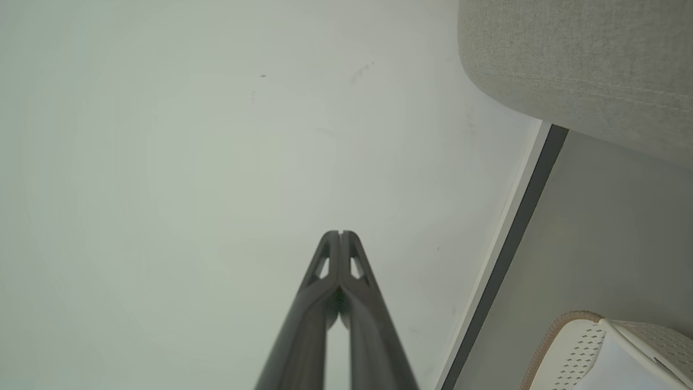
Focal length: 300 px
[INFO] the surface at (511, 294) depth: 71.3 centimeters
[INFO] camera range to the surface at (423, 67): 53.0 centimeters
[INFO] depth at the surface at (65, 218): 58.4 centimeters
